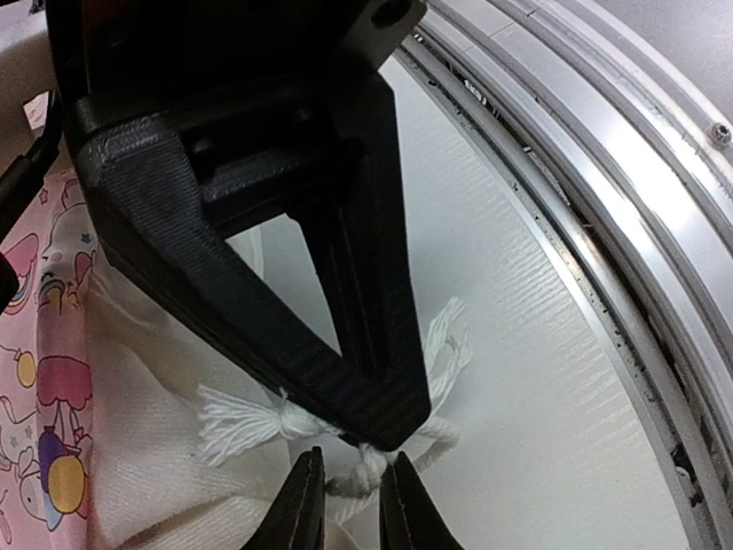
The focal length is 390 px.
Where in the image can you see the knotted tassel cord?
(364, 468)

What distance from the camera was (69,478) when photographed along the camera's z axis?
7.2 cm

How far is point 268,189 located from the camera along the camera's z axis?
0.072m

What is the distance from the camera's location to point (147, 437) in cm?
8.9

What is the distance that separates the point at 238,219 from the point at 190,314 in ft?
0.075

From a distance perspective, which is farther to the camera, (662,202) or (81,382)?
(662,202)

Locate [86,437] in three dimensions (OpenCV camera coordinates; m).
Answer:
(-0.073, 0.046, 0.082)

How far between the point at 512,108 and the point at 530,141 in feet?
0.067

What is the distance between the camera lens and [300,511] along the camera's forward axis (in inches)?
2.62

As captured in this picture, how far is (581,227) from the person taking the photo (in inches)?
6.07

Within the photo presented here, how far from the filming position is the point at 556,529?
0.426 feet

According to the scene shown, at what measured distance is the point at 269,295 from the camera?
0.209ft

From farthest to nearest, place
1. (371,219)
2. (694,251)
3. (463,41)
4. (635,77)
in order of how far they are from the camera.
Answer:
(463,41)
(635,77)
(694,251)
(371,219)

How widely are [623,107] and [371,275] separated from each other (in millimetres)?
164

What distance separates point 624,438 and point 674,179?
0.379 feet

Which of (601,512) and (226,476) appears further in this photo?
(601,512)

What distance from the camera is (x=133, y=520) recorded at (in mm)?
75

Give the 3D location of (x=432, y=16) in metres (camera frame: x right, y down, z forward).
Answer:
(0.048, -0.158, 0.207)
